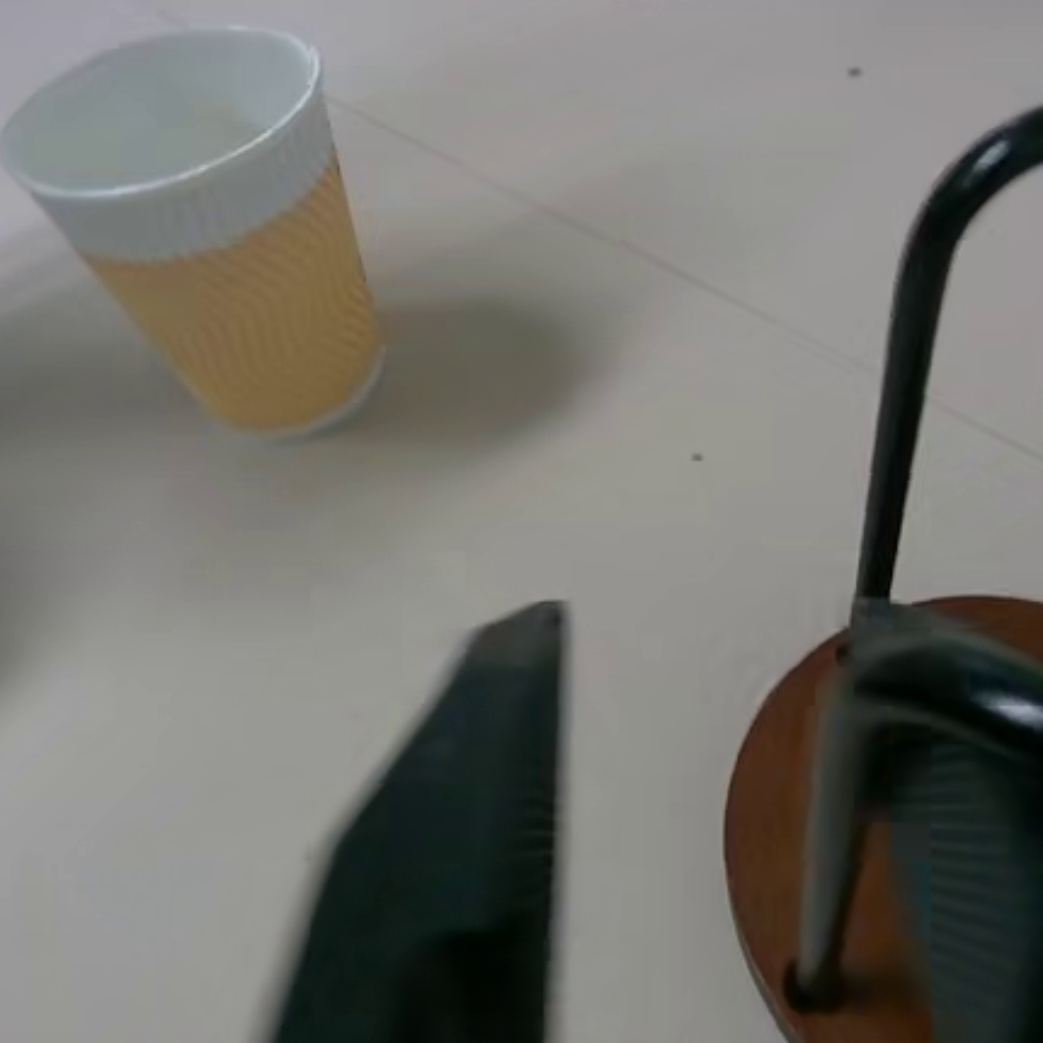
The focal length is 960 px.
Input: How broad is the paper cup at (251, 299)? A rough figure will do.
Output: Maybe 6 cm.
